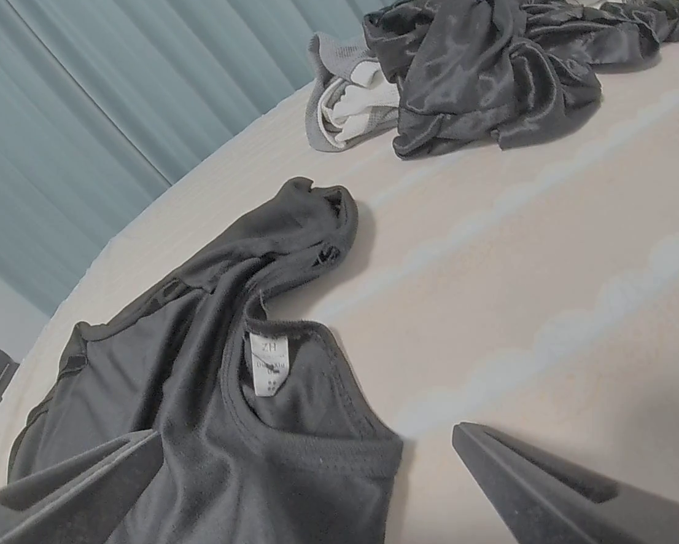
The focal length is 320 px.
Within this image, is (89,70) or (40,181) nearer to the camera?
(89,70)

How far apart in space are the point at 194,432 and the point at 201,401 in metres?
0.018

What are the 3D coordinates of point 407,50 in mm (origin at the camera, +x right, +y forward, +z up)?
(59, 224, 176)

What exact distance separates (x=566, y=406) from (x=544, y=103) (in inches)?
6.92

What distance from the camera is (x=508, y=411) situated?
0.096 meters

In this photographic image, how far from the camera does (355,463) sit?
10.2 centimetres

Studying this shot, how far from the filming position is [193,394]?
0.159 m

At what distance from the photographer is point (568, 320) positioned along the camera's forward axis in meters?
0.105

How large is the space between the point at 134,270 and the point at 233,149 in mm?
483

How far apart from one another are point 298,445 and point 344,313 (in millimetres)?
72

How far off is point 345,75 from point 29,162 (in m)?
1.980

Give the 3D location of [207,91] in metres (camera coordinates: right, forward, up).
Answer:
(-0.580, 1.246, 0.828)

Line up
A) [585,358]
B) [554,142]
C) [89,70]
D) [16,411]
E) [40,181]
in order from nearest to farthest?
[585,358]
[554,142]
[16,411]
[89,70]
[40,181]

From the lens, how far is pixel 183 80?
1194mm

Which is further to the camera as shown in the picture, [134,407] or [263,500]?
[134,407]

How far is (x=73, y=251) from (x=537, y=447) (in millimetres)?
2301

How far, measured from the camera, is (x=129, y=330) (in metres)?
0.313

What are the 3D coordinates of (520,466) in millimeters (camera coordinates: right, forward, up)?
(45, 65, -46)

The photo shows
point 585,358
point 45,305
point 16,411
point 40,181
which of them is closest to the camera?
point 585,358

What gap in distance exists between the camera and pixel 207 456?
0.136 meters

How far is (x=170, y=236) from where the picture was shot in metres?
0.515

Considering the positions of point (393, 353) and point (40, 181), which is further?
point (40, 181)

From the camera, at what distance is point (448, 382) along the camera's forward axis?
11.5 centimetres
